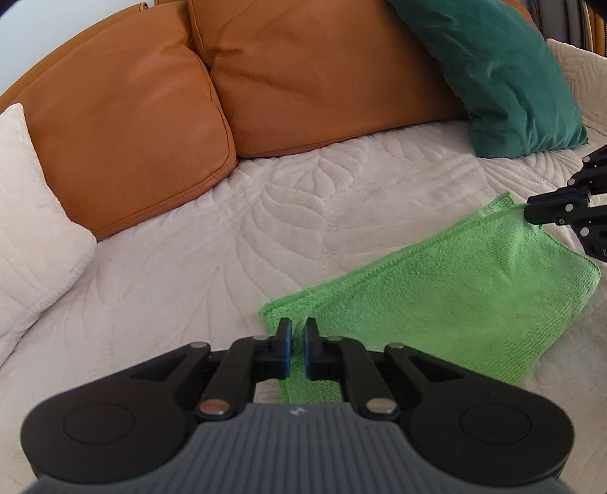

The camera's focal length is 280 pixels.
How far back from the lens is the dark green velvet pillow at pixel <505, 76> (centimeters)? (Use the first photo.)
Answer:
25.0
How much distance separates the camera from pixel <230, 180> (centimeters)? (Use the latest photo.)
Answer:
35.2
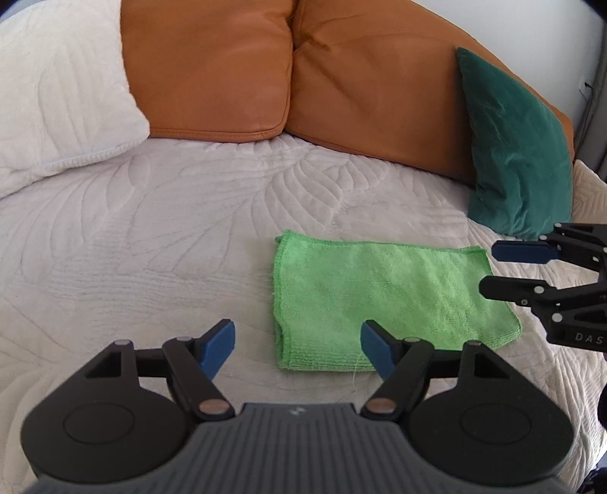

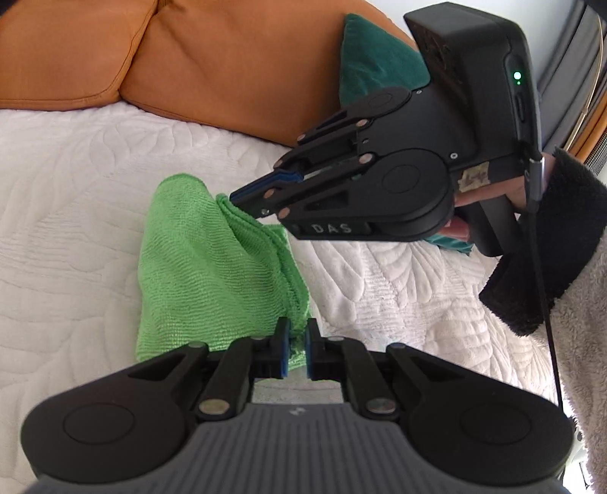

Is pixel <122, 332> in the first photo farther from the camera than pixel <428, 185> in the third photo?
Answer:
yes
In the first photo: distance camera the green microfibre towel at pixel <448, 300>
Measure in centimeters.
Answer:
16.3
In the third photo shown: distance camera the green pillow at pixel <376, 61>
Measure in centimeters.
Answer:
34.3
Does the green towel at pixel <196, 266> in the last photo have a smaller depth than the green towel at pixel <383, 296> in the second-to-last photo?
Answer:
yes
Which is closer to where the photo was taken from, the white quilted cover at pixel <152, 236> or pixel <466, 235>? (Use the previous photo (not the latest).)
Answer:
white quilted cover at pixel <152, 236>
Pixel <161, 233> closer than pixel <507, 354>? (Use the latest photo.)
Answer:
yes
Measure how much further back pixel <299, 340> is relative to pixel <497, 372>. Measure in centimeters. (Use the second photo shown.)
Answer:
10.8
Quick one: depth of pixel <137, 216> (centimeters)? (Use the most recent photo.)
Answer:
19.9
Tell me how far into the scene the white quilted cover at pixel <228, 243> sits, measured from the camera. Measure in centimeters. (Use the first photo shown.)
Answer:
25.9
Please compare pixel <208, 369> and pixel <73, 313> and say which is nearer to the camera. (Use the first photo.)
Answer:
pixel <208, 369>
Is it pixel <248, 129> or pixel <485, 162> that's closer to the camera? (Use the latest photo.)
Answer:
pixel <485, 162>
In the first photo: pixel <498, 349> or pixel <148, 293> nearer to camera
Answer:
pixel <498, 349>
